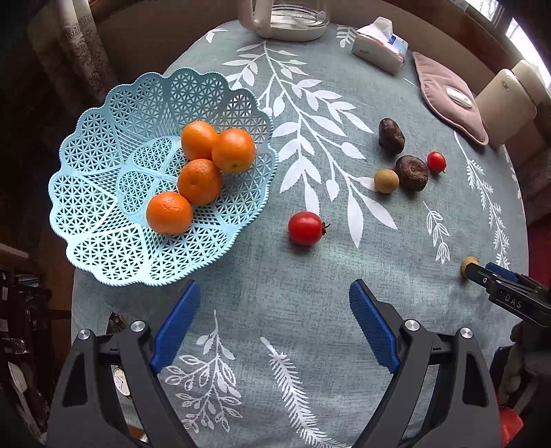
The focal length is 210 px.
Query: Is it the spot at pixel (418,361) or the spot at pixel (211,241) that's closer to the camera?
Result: The spot at pixel (418,361).
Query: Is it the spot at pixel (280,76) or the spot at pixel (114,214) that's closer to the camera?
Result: The spot at pixel (114,214).
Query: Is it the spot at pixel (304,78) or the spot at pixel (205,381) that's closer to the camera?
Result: The spot at pixel (205,381).
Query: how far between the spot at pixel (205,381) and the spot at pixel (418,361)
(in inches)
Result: Roughly 6.8 inches.
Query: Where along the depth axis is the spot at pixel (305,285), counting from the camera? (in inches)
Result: Roughly 6.9 inches.
